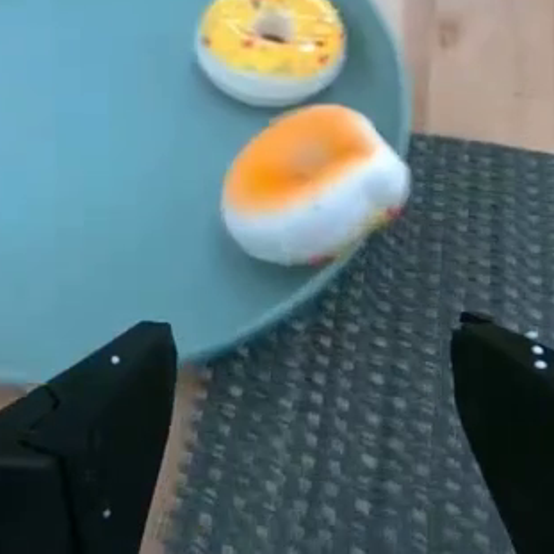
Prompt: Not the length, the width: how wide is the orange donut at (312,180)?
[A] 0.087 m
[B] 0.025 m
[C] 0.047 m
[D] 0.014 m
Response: [C]

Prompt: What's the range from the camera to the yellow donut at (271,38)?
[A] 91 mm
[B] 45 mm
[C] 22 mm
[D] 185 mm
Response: [D]

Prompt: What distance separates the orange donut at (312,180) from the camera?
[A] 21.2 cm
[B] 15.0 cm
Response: [B]

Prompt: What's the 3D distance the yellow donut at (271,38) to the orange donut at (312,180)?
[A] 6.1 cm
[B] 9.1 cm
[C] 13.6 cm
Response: [A]

